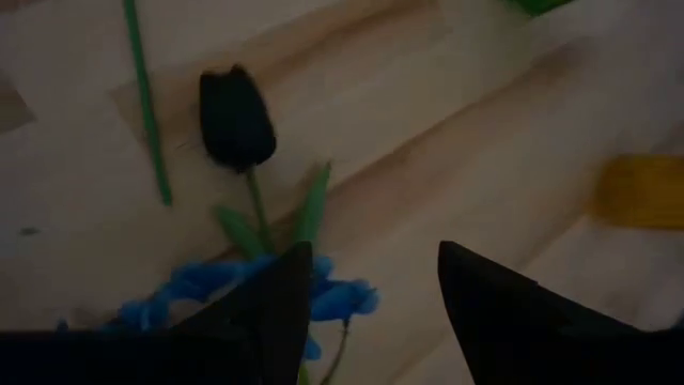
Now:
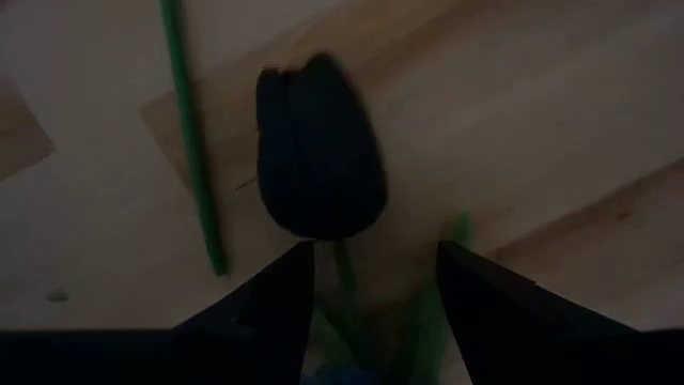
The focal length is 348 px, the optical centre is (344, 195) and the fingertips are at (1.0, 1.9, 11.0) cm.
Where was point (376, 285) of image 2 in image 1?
[271, 207]
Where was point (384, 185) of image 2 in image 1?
[274, 141]
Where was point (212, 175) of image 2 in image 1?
[159, 138]
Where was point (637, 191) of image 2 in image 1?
[413, 145]
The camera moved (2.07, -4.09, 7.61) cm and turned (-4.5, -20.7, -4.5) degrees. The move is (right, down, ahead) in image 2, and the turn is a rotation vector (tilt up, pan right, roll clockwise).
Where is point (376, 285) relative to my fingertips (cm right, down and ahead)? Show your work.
Same point in image 1: (271, 207)
Lens distortion: small
With the camera's turn undone = (271, 207) rotated by (4.5, 20.7, 4.5) degrees = (399, 179)
Disparity in y = 179 - 285 = -106 px
Pixels from centre = 179 - 195 = -16 px
Depth = (focal length * move down - pixels from centre * move ahead) / disparity = (348 * (-4.09) - (-16) * 7.61) / (-106) = (-1423.32 - (-121.76)) / (-106) = -1301.56 / (-106) = 12.3 cm
Right of the camera = (x - centre x) * depth / focal length = (376 - 344) * 12.3 / 348 = 1.1 cm
Down from the camera = (y - centre y) * depth / focal length = (285 - 195) * 12.3 / 348 = 3.2 cm
Offset = (right, down, depth) - fingertips = (1.1, 3.2, 12.3) - (1.0, 1.9, 11.0) = (0.1, 1.3, 1.3) cm
Between the fingers? maybe
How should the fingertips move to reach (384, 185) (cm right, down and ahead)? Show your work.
Same point in image 1: (274, 141)
Lens distortion: small
With the camera's turn undone = (274, 141) rotated by (4.5, 20.7, 4.5) degrees = (407, 112)
Disparity in y = 112 - 185 = -73 px
Pixels from centre = 112 - 195 = -83 px
Depth = (focal length * move down - pixels from centre * move ahead) / disparity = (348 * (-4.09) - (-83) * 7.61) / (-73) = (-1423.32 - (-631.63)) / (-73) = -791.69 / (-73) = 10.8 cm
Right of the camera = (x - centre x) * depth / focal length = (384 - 344) * 10.8 / 348 = 1.2 cm
Down from the camera = (y - centre y) * depth / focal length = (185 - 195) * 10.8 / 348 = -0.3 cm
Offset = (right, down, depth) - fingertips = (1.2, -0.3, 10.8) - (1.0, 1.9, 11.0) = (0.2, -2.2, -0.2) cm
Between the fingers? no
